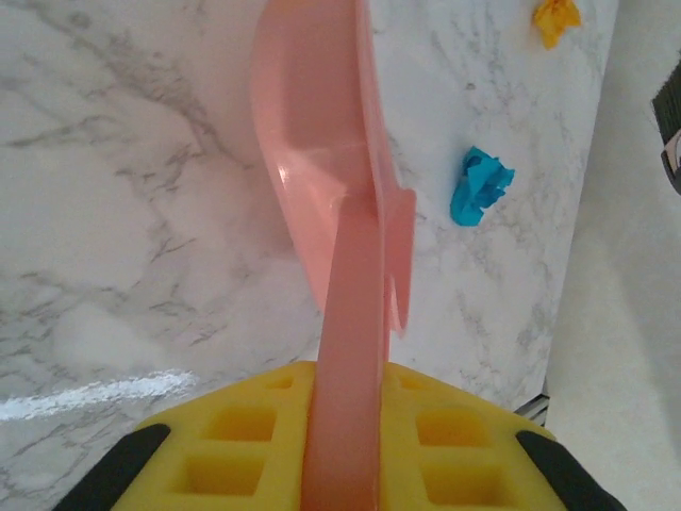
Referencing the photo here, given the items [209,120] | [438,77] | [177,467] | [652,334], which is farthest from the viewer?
[652,334]

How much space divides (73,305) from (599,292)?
71.9cm

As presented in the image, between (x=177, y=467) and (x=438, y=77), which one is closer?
(x=177, y=467)

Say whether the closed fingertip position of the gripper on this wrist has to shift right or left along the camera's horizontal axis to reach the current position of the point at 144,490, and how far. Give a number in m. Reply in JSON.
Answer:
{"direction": "left", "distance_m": 0.026}

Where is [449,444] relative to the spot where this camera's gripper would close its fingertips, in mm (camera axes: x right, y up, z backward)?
(19, -4, 21)

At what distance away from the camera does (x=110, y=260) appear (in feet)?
0.448

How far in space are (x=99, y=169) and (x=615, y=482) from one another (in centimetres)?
78.9

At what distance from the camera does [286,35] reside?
0.359 feet

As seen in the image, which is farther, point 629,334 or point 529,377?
point 629,334

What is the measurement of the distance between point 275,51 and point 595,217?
70.1 centimetres

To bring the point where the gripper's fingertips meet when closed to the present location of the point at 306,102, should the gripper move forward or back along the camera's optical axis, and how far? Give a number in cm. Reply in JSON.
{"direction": "forward", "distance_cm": 1.9}

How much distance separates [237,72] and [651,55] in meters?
0.742

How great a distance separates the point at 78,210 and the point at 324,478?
0.111 m

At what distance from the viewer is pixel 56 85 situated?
118 mm

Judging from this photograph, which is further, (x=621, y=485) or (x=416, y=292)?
(x=621, y=485)

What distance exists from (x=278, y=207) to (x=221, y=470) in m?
0.135

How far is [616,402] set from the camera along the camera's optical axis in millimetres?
627

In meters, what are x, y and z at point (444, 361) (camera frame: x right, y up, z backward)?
(0.088, -0.090, -0.347)

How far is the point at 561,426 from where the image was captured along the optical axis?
675 mm

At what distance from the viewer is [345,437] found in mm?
70

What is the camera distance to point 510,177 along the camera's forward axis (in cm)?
30.6

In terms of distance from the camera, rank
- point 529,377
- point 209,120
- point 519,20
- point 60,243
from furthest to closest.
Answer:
1. point 529,377
2. point 519,20
3. point 209,120
4. point 60,243

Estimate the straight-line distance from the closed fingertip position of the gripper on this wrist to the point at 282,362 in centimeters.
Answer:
11.5

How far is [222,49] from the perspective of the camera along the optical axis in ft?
0.506

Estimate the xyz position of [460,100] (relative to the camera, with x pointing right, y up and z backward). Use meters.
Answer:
(0.086, 0.109, -0.296)

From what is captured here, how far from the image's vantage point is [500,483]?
6.1 centimetres

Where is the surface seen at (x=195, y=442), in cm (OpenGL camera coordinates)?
(-2.2, -2.9, -6.3)
